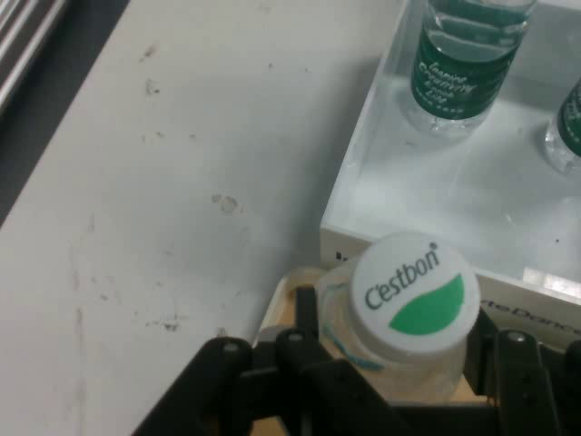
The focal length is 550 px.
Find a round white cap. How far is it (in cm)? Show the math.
Pixel: (414, 292)
Endpoints: (348, 303), (478, 288)
Span in pixels = √((478 − 348)² + (303 − 288)²) = 131 px
Physical span ≈ 3.5 cm
Distance = focal length × physical span / span in pixels = 550 × 3.5 / 131 = 14.7 cm
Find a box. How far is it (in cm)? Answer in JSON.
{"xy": [487, 194], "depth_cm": 39.4}
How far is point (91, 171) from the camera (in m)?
0.432
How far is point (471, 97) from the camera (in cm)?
35.7
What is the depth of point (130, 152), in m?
0.436
